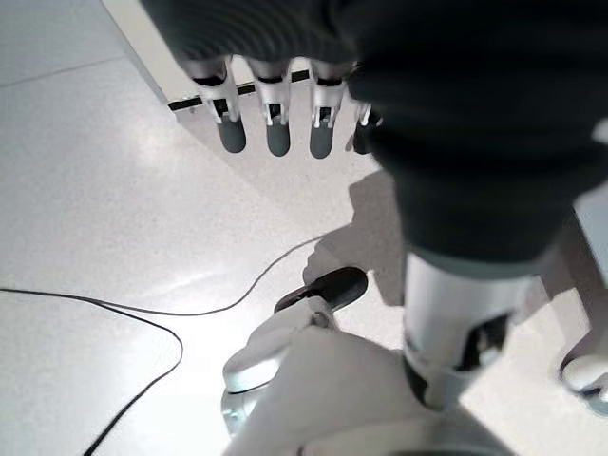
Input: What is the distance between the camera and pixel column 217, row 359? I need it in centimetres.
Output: 55.7 centimeters
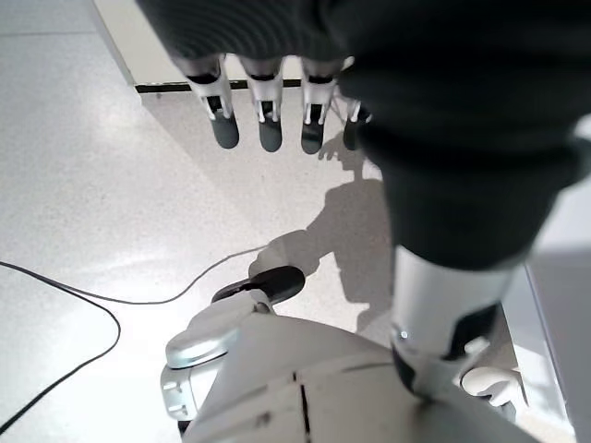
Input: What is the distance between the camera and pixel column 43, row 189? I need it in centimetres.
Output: 58.4 centimeters
